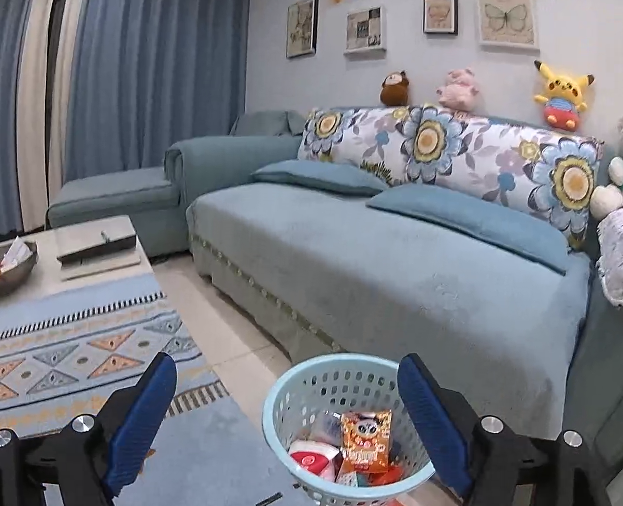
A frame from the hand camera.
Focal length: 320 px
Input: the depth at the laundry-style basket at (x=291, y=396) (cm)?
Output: ~47.5 centimetres
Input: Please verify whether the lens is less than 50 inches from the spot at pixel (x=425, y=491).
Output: yes
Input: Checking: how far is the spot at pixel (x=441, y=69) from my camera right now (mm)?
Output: ~1270 millimetres
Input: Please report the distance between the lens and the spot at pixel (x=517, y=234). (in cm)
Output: ~75.2 centimetres
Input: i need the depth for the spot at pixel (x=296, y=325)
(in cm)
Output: ~89.4 centimetres
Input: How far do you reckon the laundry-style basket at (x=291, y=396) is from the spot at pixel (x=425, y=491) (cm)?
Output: ~42.9 centimetres
